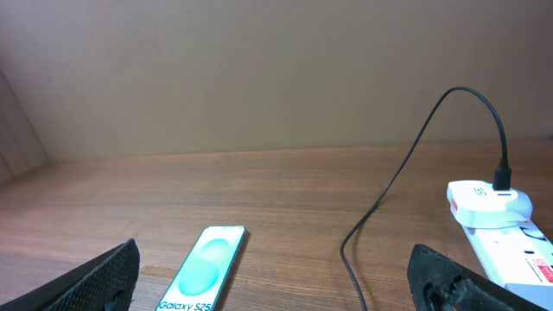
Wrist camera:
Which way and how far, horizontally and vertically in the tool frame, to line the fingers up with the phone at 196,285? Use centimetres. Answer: left: 9.1 centimetres and down: 20.2 centimetres
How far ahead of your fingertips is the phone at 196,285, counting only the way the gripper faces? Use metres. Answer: 0.160 metres
